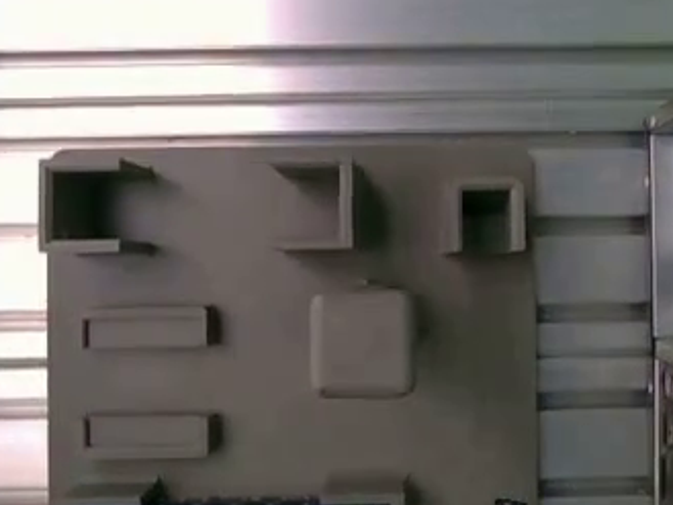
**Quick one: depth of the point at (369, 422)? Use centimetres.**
36.2 centimetres

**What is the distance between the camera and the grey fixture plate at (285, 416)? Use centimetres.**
36.5 centimetres

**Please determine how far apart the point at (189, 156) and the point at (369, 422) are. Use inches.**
5.6 inches

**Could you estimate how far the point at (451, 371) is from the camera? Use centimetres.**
35.9 centimetres

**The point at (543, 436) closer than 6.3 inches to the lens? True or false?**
False

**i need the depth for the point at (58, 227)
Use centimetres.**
34.5 centimetres

